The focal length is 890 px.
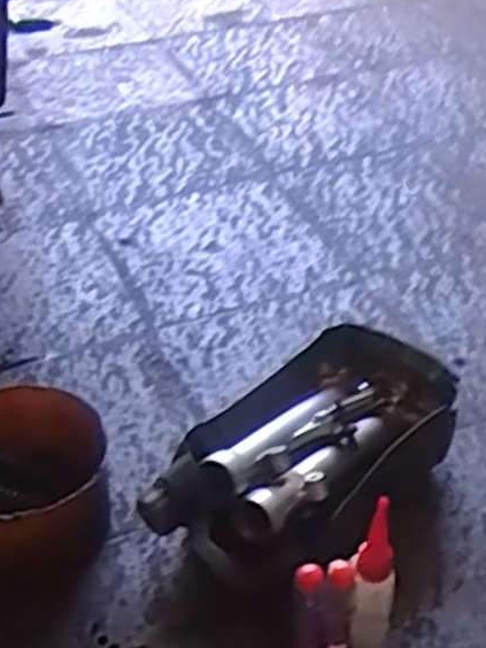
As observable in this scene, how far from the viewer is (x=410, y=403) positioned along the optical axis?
93.5 centimetres

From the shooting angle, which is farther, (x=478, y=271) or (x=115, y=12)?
(x=115, y=12)

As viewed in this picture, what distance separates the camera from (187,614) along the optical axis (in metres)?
0.80

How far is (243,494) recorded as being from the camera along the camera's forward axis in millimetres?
765

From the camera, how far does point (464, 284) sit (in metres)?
1.20

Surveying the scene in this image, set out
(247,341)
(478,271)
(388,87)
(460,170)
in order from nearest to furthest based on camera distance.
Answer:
(247,341)
(478,271)
(460,170)
(388,87)

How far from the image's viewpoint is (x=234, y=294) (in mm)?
1175

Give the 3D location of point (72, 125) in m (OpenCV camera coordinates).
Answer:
(-0.289, -0.335, 1.533)

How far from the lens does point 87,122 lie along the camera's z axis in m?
1.55

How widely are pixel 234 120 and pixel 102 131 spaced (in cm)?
22.4

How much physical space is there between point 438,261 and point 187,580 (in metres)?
0.62

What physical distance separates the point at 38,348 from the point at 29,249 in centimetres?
21.9

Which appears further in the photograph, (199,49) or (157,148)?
(199,49)

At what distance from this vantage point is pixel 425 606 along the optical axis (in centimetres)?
81.5

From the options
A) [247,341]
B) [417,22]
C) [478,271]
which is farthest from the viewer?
[417,22]

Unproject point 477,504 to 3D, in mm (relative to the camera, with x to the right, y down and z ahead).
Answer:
(243, 188, 908)

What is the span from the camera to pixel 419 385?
93.7 centimetres

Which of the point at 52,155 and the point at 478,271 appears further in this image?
the point at 52,155

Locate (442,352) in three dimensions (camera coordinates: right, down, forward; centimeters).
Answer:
(24.6, 3.5, 109.0)

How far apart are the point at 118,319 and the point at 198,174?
361 mm

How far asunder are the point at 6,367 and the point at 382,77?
37.33 inches

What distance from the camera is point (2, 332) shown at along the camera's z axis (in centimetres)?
112.1

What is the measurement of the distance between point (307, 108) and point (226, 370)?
0.68 m
